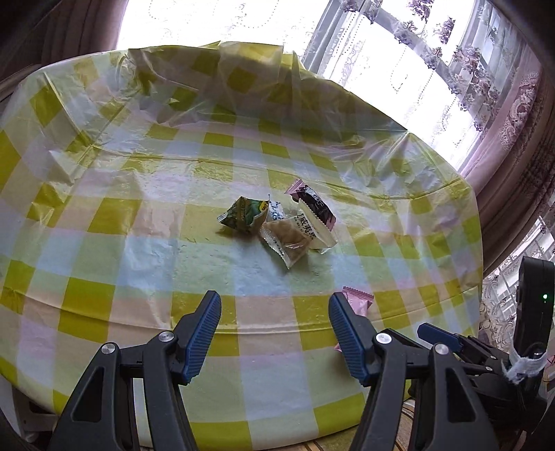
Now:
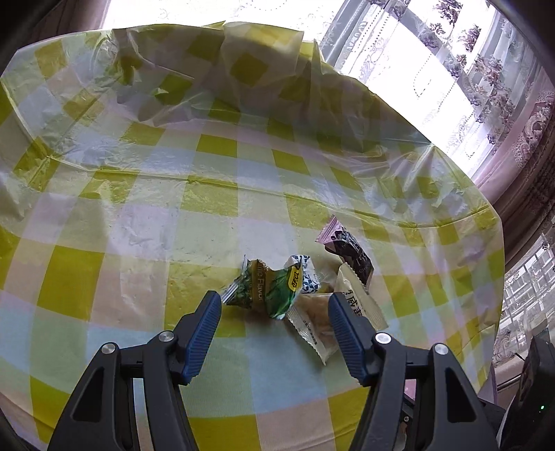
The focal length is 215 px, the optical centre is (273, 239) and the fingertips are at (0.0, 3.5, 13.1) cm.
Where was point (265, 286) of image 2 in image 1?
[245, 210]
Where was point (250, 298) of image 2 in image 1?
[236, 218]
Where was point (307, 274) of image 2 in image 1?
[276, 211]
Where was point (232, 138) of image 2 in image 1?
[230, 134]
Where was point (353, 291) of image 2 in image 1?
[312, 226]
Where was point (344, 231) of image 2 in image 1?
[308, 188]
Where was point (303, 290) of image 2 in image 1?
[272, 219]
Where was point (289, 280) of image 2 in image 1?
[260, 206]
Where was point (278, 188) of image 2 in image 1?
[263, 166]
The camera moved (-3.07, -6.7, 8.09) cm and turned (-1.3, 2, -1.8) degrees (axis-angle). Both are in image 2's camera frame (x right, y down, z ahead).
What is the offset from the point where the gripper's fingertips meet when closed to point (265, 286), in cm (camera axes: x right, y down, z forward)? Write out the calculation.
Match in image 1: (245, 210)
Lens distortion: small
Without the rotation = (245, 210) rotated by (1.3, -2, 1.8) degrees = (238, 204)
Shift in y = 204 - 286 = -82 px
Pixels from centre = 204 - 239 = -35 px
Depth = (focal length × move down - pixels from centre × move ahead) / shift = (215 × (-6.7) - (-35) × 8.09) / (-82) = (-1440.5 - (-283.15)) / (-82) = -1157.35 / (-82) = 14.1 cm
Right of the camera = (x - centre x) × depth / focal length = (265 - 273) × 14.1 / 215 = -0.5 cm
Down from the camera = (y - centre y) × depth / focal length = (286 - 239) × 14.1 / 215 = 3.1 cm
Offset = (right, down, depth) - fingertips = (-0.5, 3.1, 14.1) - (0.0, 3.5, 13.1) = (-0.5, -0.4, 1.0) cm
Between the fingers? maybe
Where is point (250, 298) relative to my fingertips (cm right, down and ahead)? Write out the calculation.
Match in image 1: (236, 218)
Lens distortion: small
Without the rotation = (236, 218) rotated by (1.3, -2, 1.8) degrees = (229, 212)
Shift in y = 212 - 298 = -86 px
Pixels from centre = 212 - 239 = -27 px
Depth = (focal length × move down - pixels from centre × move ahead) / shift = (215 × (-6.7) - (-27) × 8.09) / (-86) = (-1440.5 - (-218.43)) / (-86) = -1222.07 / (-86) = 14.2 cm
Right of the camera = (x - centre x) × depth / focal length = (250 - 273) × 14.2 / 215 = -1.5 cm
Down from the camera = (y - centre y) × depth / focal length = (298 - 239) × 14.2 / 215 = 3.9 cm
Offset = (right, down, depth) - fingertips = (-1.5, 3.9, 14.2) - (0.0, 3.5, 13.1) = (-1.5, 0.4, 1.1) cm
Between the fingers? maybe
